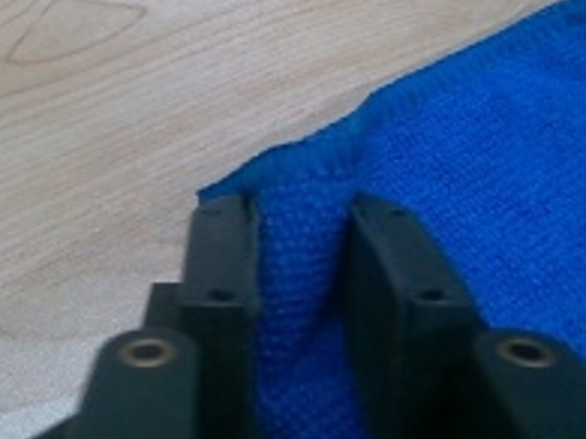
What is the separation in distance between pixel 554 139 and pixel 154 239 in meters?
0.073

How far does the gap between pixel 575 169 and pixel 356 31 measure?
0.183ft

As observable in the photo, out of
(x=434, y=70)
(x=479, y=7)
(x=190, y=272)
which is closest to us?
(x=190, y=272)

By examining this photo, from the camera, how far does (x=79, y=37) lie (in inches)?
5.19

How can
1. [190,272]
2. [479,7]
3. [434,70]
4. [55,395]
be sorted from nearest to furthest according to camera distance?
[190,272], [55,395], [434,70], [479,7]

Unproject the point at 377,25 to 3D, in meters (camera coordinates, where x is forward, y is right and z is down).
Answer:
(0.148, 0.018, -0.043)

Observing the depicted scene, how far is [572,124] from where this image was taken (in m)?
0.124

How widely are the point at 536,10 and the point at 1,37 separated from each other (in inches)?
4.77

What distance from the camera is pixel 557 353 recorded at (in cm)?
7.1

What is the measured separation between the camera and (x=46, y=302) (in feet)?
0.347

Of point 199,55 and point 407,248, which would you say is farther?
point 199,55

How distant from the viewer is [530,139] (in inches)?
4.70

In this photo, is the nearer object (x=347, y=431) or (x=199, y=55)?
(x=347, y=431)

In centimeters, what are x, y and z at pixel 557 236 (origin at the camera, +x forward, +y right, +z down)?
(10.8, 4.2, 0.3)

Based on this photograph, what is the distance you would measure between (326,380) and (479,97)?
0.209 ft

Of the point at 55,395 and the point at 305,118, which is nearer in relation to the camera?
the point at 55,395

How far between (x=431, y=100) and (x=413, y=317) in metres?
0.060

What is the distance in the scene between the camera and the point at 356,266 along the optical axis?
0.304 feet

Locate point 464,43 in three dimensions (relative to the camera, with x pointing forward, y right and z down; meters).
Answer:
(0.149, 0.038, -0.039)

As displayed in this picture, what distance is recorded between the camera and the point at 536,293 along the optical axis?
0.336 feet

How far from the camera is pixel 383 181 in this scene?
10.9cm

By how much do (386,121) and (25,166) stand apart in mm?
66

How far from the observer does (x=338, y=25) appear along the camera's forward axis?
146 millimetres
